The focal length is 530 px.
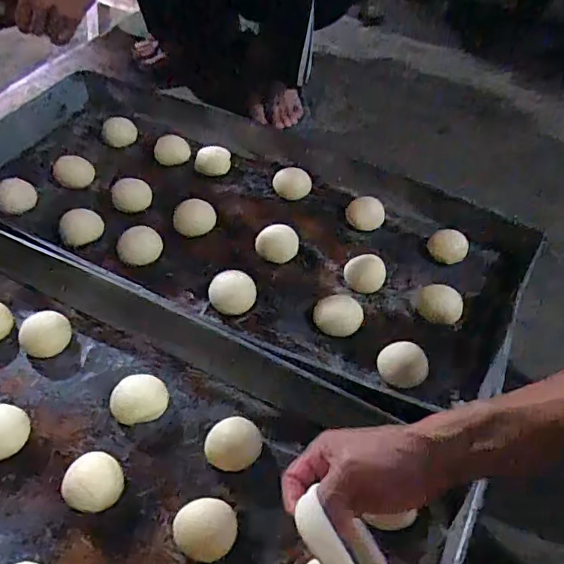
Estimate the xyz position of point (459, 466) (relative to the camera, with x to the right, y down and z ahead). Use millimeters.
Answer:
(130, 135, 379)

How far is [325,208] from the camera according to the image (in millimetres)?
817

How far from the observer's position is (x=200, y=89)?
48.48 inches

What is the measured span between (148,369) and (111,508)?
0.16 m

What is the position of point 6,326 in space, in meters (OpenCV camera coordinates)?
(-0.335, 0.055, 0.640)

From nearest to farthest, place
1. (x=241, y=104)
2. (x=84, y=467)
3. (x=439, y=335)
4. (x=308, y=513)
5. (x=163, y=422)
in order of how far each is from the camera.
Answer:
(x=308, y=513)
(x=84, y=467)
(x=163, y=422)
(x=439, y=335)
(x=241, y=104)

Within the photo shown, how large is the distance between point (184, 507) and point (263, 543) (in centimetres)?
8.3

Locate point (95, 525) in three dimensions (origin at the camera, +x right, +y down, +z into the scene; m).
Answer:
(-0.180, 0.235, 0.500)

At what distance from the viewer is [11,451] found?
0.54 metres

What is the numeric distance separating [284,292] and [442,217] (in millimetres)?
286

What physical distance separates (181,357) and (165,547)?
0.705 ft

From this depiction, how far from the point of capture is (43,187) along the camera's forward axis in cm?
83.8

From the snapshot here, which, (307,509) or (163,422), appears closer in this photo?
(307,509)

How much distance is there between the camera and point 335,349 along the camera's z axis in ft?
2.15

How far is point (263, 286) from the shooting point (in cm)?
69.2

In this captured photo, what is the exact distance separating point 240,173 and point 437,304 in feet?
1.25

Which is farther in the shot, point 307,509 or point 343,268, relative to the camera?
point 343,268

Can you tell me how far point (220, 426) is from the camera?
547 millimetres

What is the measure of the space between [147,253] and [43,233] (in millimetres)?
227

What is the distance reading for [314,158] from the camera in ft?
2.84

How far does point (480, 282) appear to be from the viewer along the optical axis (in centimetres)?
72.1

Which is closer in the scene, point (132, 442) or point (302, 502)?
point (302, 502)

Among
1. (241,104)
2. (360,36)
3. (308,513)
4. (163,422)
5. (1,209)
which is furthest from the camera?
(241,104)
